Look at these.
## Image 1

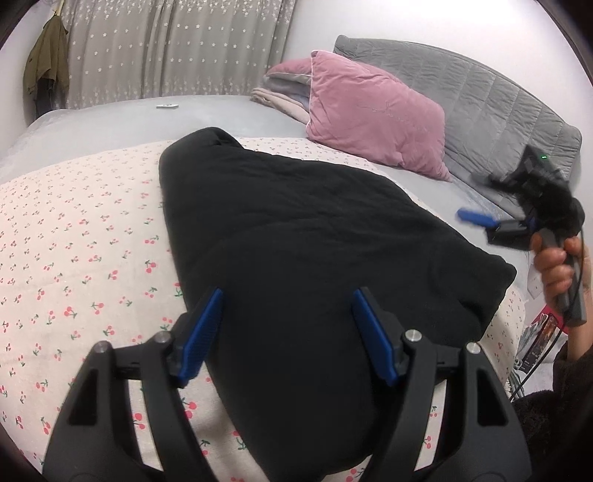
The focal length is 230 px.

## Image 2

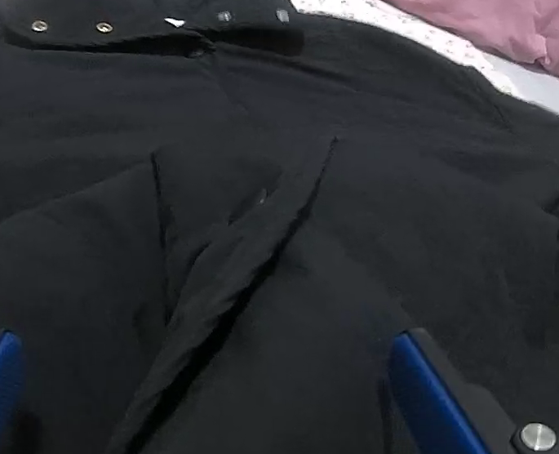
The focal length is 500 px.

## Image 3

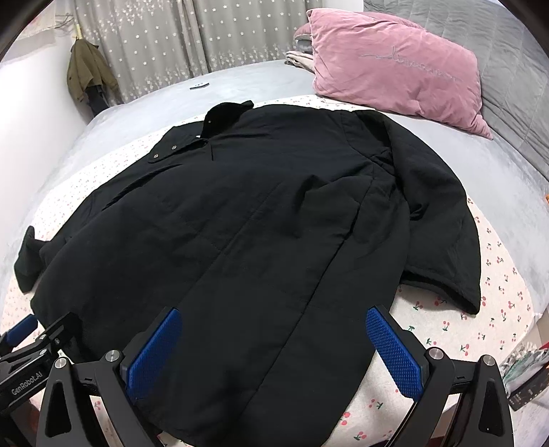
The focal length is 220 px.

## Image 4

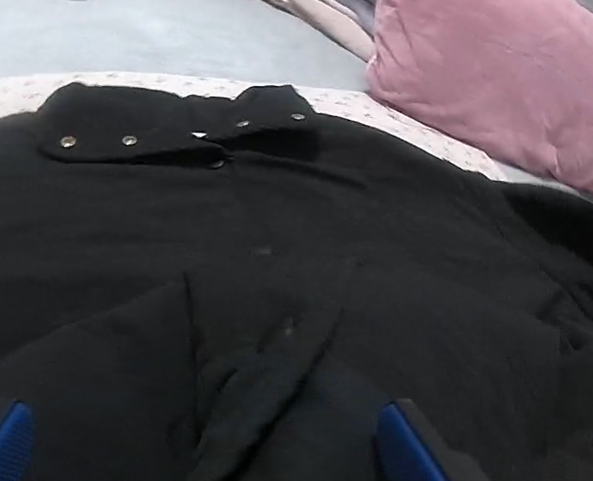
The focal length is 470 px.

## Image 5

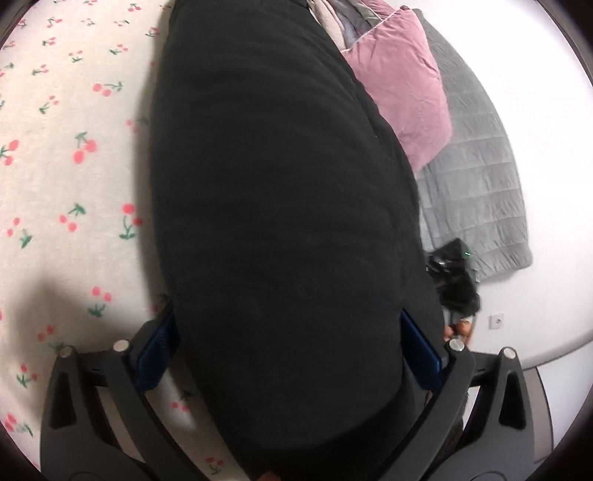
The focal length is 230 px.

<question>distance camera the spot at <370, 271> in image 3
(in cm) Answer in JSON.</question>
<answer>{"answer_cm": 20.3}</answer>
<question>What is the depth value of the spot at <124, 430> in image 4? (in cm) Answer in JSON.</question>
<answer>{"answer_cm": 13.9}</answer>
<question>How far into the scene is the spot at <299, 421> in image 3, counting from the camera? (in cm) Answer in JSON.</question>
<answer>{"answer_cm": 11.8}</answer>
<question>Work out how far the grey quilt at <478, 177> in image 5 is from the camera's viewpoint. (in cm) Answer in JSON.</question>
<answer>{"answer_cm": 77.1}</answer>
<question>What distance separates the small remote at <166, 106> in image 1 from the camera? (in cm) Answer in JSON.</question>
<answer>{"answer_cm": 72.3}</answer>
